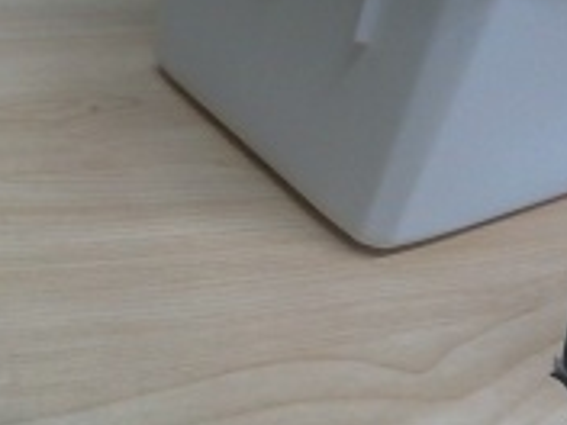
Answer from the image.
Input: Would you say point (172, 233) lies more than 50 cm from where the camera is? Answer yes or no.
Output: No
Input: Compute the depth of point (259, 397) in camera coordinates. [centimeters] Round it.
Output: 18
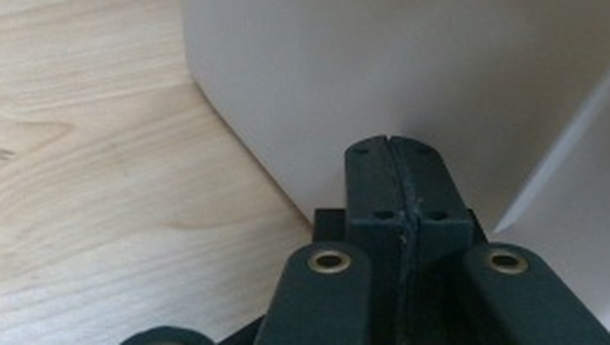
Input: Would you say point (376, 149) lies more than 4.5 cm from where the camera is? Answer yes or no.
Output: Yes
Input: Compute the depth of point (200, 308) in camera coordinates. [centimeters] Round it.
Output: 14
